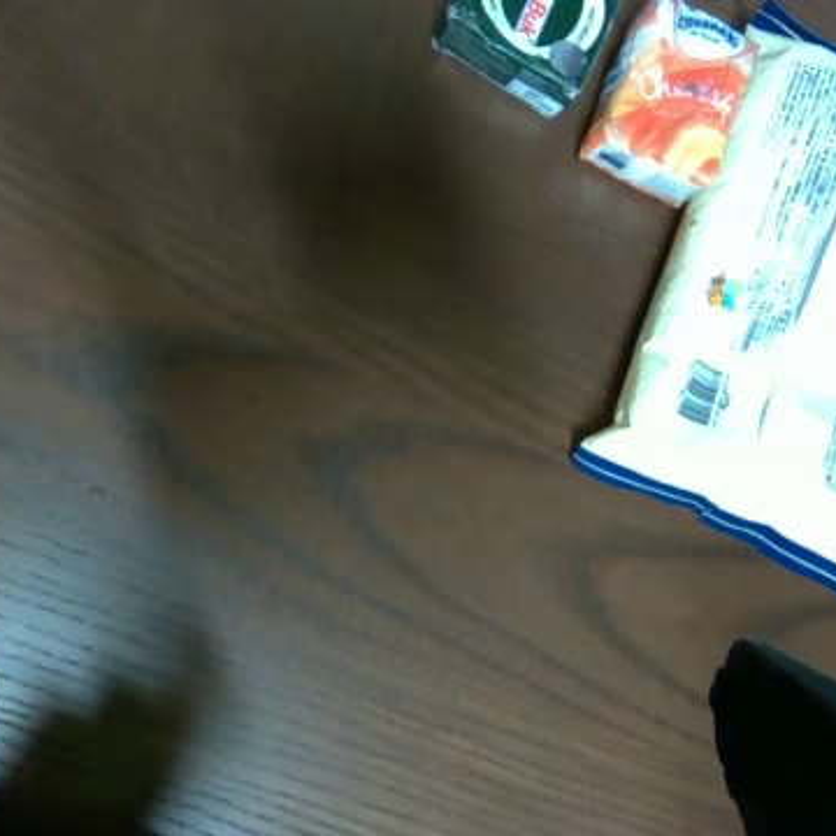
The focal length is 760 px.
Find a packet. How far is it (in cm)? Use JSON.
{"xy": [676, 80], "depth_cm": 30.4}
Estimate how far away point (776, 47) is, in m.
0.319
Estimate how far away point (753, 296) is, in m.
0.302
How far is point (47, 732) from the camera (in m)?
0.265
